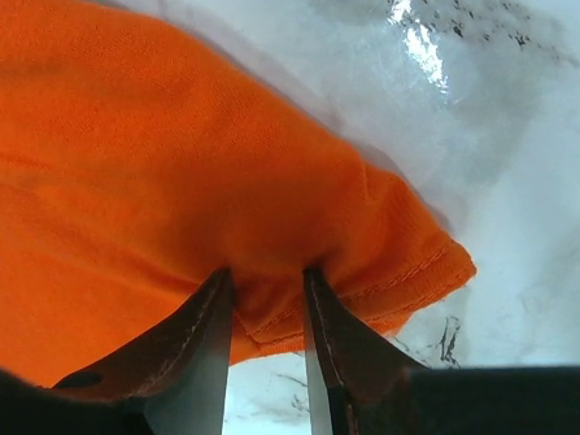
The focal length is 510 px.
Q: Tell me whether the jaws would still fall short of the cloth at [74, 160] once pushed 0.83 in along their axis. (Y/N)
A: N.
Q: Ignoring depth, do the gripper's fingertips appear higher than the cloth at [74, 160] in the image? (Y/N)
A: N.
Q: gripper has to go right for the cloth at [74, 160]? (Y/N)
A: N.
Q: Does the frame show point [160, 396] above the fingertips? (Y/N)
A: N.
